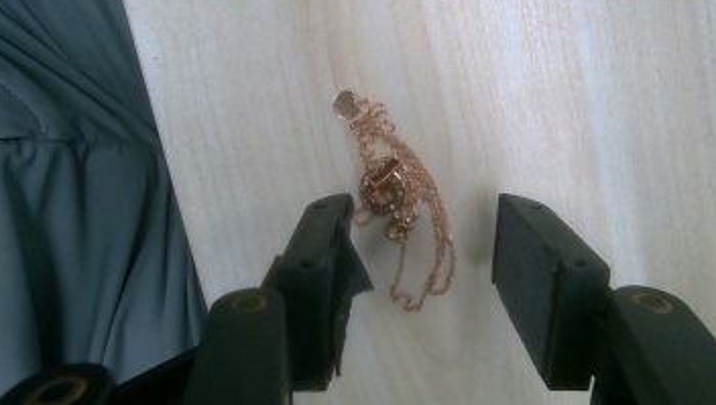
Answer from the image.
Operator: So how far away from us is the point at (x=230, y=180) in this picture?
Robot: 120 mm
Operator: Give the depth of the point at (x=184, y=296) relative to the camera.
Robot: 192 mm
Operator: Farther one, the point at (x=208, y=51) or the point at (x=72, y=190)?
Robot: the point at (x=72, y=190)
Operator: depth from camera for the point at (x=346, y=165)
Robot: 116 mm
